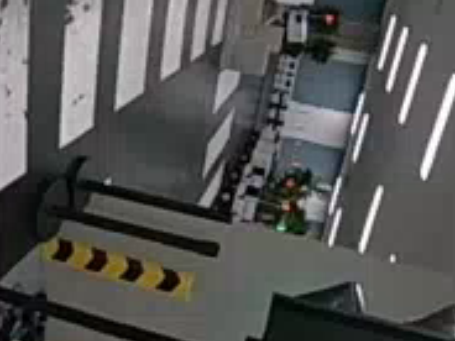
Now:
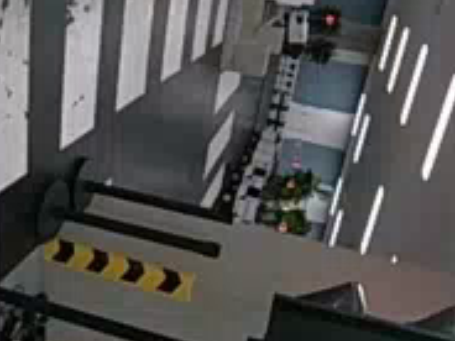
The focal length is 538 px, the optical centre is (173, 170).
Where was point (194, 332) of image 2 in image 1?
[192, 331]
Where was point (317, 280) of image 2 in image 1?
[316, 280]
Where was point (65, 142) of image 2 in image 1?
[64, 141]
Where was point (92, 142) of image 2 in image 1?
[91, 141]
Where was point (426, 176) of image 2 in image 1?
[425, 176]
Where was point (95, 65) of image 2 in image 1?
[94, 64]
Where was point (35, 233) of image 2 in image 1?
[34, 233]
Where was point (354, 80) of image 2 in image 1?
[354, 79]
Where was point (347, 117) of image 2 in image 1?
[346, 116]
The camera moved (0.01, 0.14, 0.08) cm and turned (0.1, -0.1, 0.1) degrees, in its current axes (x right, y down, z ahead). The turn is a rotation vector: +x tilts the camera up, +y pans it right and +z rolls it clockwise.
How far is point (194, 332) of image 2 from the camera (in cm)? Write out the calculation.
Match in image 1: (192, 331)
Lens distortion: small
Corrected for the turn = (192, 331) rotated by (-0.1, 0.1, -0.1) degrees = (193, 332)
Parallax in x = 193 - 194 = -1 px, too small to triangulate
Depth: about 270.1 cm
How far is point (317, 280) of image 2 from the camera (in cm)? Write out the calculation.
Match in image 1: (316, 280)
Lens distortion: small
Corrected for the turn = (316, 280) rotated by (-0.1, 0.1, -0.1) degrees = (317, 281)
Parallax in y = 281 - 280 = 1 px, too small to triangulate
Depth: about 281.1 cm
